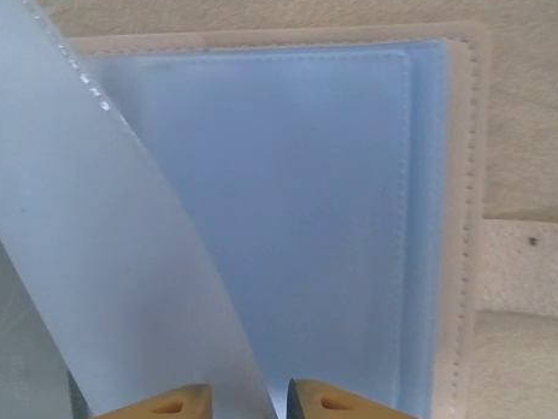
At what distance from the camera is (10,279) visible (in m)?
0.105

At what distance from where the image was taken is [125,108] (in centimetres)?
10.1

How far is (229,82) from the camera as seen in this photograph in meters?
0.101

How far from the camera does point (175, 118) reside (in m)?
0.101

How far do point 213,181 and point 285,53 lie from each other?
31mm

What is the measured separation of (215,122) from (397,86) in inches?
1.55

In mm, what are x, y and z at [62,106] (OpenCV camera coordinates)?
(-43, -20, 92)

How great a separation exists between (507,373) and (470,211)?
44 millimetres

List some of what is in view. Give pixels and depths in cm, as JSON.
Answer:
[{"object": "card holder", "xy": [283, 177], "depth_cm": 10.4}]

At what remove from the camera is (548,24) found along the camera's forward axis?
0.106m

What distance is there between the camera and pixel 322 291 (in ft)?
0.356

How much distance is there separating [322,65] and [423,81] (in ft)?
0.072

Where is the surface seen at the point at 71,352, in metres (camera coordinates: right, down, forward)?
(-0.049, 0.033, 0.107)

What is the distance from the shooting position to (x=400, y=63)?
0.340 ft

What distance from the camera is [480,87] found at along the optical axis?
0.107 metres
